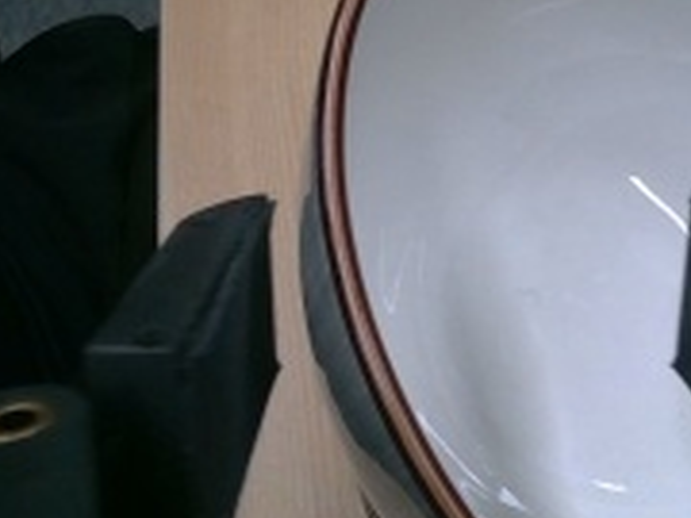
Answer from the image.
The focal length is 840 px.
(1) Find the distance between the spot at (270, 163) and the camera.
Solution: 9.8 inches
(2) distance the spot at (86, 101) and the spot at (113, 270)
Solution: 2.9 inches
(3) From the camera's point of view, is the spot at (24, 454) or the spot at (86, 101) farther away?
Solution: The spot at (86, 101)
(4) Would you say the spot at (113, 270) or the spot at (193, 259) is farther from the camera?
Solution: The spot at (113, 270)
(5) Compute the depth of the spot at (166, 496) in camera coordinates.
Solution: 2.8 inches
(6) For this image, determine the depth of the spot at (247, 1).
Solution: 11.2 inches
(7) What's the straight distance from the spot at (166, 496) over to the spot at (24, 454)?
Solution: 0.5 inches
